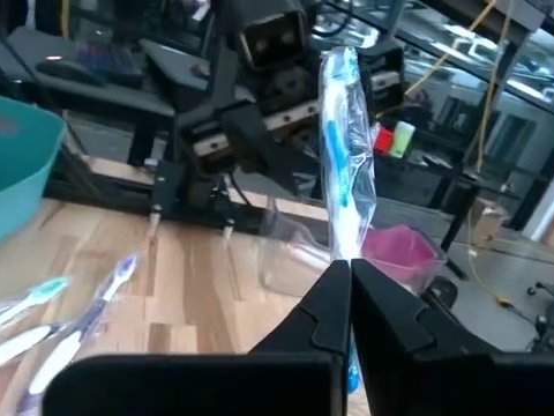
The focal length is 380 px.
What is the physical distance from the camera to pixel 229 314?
424 millimetres

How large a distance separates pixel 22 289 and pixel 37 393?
0.396 feet

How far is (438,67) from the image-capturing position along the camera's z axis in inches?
146.45

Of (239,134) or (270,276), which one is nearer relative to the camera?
(239,134)

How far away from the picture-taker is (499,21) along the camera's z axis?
10.867 ft

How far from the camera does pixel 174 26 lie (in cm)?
320.4

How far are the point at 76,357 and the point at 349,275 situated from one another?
0.308 m

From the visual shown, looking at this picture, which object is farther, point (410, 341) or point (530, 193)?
point (530, 193)

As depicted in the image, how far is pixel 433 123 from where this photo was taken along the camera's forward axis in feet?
12.757

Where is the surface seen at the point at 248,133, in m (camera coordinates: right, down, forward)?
(-0.019, -0.053, 0.270)

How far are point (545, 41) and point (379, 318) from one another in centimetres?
509.5

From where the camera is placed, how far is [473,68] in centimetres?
373.9

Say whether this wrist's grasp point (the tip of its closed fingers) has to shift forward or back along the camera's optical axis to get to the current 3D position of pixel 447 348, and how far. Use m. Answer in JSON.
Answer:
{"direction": "back", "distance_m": 0.052}

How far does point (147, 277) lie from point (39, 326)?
0.388 ft

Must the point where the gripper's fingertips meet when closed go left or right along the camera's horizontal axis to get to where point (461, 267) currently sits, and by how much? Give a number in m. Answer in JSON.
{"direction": "right", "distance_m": 1.593}

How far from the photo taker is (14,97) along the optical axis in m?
0.484

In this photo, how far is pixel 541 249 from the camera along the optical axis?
174.74 inches

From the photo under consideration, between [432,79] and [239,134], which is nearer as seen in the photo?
[239,134]

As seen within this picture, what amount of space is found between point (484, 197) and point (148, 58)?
4044mm

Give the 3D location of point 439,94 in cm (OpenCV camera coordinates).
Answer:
(173.1, -121.6, 380.8)

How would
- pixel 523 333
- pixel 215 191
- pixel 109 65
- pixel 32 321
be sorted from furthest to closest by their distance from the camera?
pixel 523 333
pixel 109 65
pixel 215 191
pixel 32 321

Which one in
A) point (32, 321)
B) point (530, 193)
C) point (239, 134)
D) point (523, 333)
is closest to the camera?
point (239, 134)

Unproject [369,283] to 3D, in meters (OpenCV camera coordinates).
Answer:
(0.021, 0.017, 0.084)

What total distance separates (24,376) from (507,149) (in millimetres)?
5016

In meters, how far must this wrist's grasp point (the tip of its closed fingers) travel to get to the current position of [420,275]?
0.448

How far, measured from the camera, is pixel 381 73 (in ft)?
0.964

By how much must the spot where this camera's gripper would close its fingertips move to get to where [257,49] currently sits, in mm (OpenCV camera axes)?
(-36, -133, 165)
